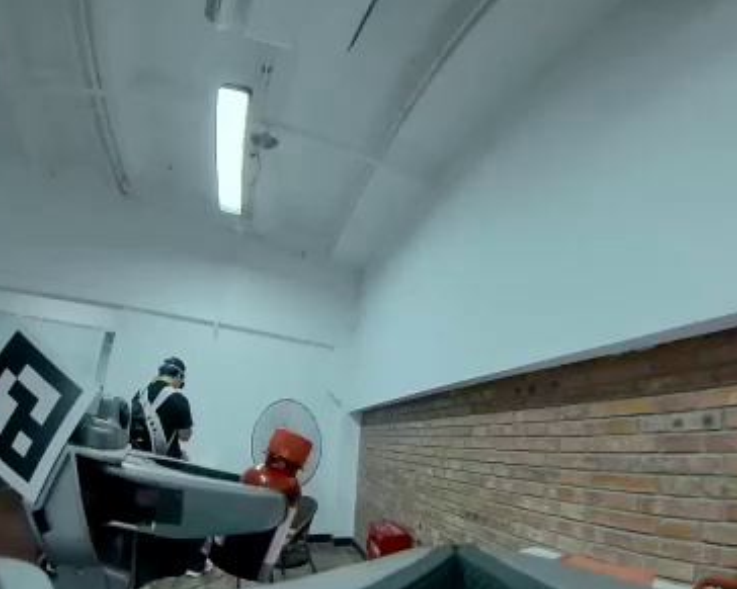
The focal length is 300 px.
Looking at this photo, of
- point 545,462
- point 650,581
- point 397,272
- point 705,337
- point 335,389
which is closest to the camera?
point 650,581

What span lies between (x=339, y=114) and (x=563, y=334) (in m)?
2.088

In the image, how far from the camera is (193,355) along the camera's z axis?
301.2cm

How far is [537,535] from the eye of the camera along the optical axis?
2.362ft

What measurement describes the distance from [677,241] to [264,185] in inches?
122.88

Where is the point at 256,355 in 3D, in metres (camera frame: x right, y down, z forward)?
(-1.154, 0.569, 3.159)

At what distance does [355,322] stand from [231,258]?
155.7cm

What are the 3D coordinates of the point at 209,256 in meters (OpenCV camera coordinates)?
(-1.756, -0.473, 3.525)

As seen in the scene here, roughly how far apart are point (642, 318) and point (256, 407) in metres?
3.137

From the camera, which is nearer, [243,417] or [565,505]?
[565,505]

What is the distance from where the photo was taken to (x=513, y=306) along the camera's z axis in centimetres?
108.2

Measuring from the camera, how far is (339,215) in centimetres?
324.8

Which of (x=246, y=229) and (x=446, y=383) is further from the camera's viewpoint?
(x=246, y=229)

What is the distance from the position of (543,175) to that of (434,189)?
1.276 meters

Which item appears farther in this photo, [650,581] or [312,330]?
[312,330]

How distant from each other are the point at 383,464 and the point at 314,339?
1.613 m

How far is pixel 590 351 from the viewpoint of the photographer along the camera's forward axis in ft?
2.357

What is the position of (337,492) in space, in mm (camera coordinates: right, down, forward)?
(-409, 1881, 2647)

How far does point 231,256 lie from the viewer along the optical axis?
3589mm

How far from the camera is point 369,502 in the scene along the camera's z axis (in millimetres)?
2232

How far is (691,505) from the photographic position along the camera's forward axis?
33.7cm

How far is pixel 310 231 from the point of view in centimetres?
356.4

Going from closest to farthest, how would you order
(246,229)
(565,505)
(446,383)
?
(565,505) < (446,383) < (246,229)
